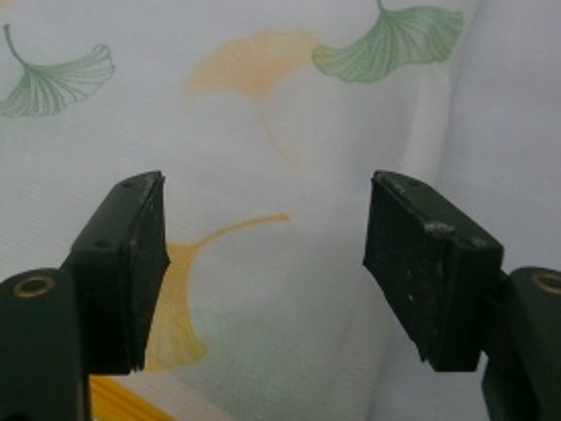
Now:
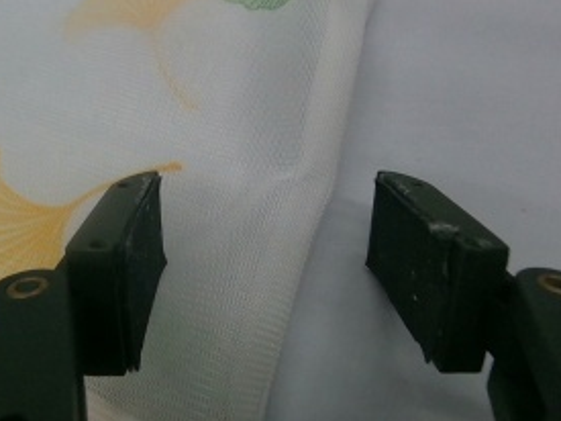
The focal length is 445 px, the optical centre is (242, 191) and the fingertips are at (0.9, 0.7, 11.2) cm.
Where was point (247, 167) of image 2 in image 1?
[345, 221]
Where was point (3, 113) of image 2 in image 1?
[134, 161]
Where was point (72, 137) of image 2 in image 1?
[194, 185]
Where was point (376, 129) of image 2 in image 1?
[458, 192]
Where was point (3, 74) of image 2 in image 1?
[133, 127]
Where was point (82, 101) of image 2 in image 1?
[201, 154]
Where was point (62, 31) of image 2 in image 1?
[182, 92]
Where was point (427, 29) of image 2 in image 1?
[503, 110]
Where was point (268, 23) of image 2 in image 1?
[362, 96]
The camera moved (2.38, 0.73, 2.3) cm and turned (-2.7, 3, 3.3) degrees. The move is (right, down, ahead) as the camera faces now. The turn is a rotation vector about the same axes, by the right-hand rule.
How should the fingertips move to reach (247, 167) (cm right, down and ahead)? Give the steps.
Same point in image 1: (345, 221)
Lens distortion: small
Without the rotation = (345, 221) rotated by (2.7, -3, -3.3) degrees = (322, 195)
Disparity in x = 322 − 247 = 75 px
Pixels from centre = 322 − 242 = 80 px
Depth = (focal length × move right − pixels from centre × move ahead) / disparity = (445 × 2.38 − 80 × 2.3) / 75 = (1059.1 − 184) / 75 = 875.1 / 75 = 11.7 cm
Right of the camera = (x − centre x) × depth / focal length = (247 − 242) × 11.7 / 445 = 0.1 cm
Down from the camera = (y − centre y) × depth / focal length = (167 − 191) × 11.7 / 445 = -0.6 cm
Offset = (right, down, depth) − fingertips = (0.1, -0.6, 11.7) − (0.9, 0.7, 11.2) = (-0.8, -1.3, 0.5) cm
Would closing now pinch that exact spot? maybe
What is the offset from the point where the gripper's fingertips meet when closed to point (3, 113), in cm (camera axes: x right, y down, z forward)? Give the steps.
Same point in image 1: (134, 161)
Lens distortion: small
Without the rotation = (134, 161) rotated by (2.7, -3, -3.3) degrees = (106, 146)
Disparity in x = 106 − 3 = 103 px
Pixels from centre = 106 − 242 = -136 px
Depth = (focal length × move right − pixels from centre × move ahead) / disparity = (445 × 2.38 − (-136) × 2.3) / 103 = (1059.1 − (-312.8)) / 103 = 1371.9 / 103 = 13.3 cm
Right of the camera = (x − centre x) × depth / focal length = (3 − 242) × 13.3 / 445 = -7.1 cm
Down from the camera = (y − centre y) × depth / focal length = (113 − 191) × 13.3 / 445 = -2.3 cm
Offset = (right, down, depth) − fingertips = (-7.1, -2.3, 13.3) − (0.9, 0.7, 11.2) = (-8.0, -3.0, 2.1) cm
Would closing now pinch that exact spot? no
